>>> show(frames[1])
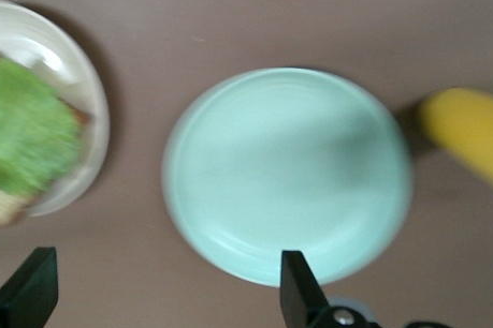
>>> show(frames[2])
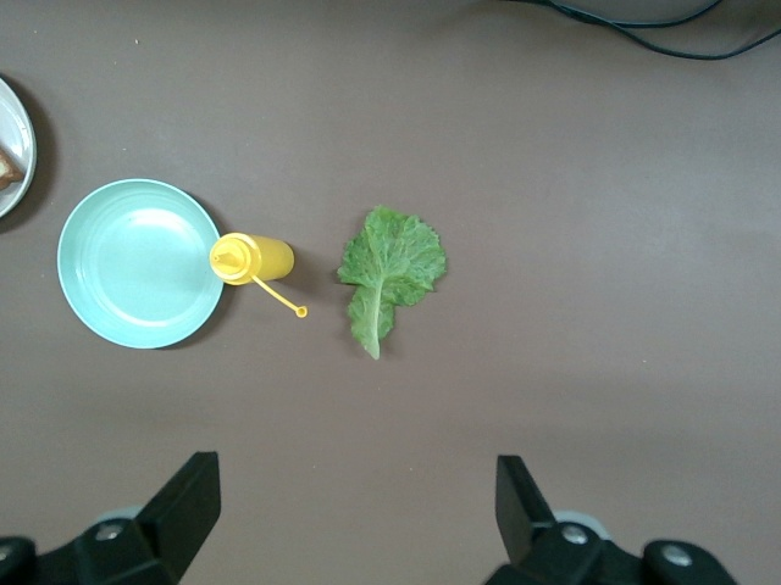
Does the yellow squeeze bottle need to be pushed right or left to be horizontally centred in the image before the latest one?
left
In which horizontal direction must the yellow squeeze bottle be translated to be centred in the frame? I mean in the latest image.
right
